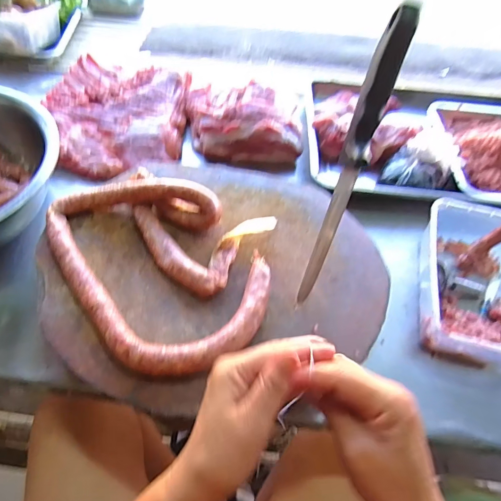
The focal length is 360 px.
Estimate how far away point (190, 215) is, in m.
0.45
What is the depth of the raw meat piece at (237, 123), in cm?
76.2
